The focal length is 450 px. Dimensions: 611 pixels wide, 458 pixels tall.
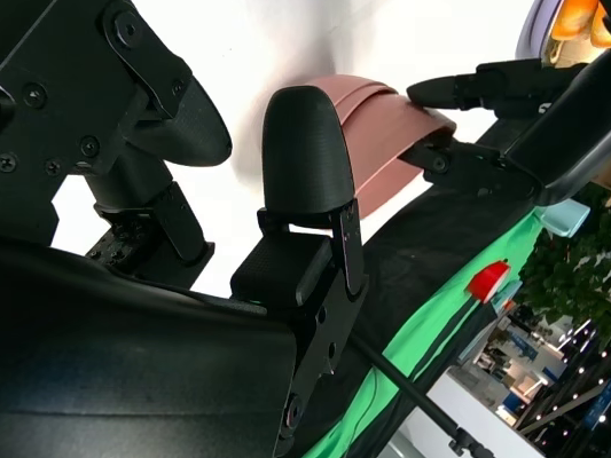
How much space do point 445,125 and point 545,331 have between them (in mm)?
5739

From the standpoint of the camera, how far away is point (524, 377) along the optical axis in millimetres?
5304

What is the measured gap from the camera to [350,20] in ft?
1.159

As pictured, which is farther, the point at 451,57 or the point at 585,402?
the point at 585,402

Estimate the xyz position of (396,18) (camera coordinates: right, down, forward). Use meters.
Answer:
(0.081, -0.188, 0.398)

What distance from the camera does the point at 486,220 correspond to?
0.925 m

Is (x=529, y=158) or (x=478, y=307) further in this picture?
(x=478, y=307)

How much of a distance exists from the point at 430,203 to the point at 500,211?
0.145 meters

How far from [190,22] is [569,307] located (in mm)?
4080

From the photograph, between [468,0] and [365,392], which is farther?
[365,392]

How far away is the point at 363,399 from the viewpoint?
0.852 m

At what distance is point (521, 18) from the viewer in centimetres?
60.9

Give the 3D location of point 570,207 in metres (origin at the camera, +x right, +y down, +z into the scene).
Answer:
(0.574, -0.046, 0.969)

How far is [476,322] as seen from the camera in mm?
1303

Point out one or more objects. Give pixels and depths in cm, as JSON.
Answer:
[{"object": "bowls", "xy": [380, 133], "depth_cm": 30.0}]

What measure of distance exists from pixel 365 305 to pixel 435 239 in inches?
7.62

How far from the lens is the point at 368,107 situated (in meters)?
0.311

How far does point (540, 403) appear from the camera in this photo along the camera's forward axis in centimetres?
555.2
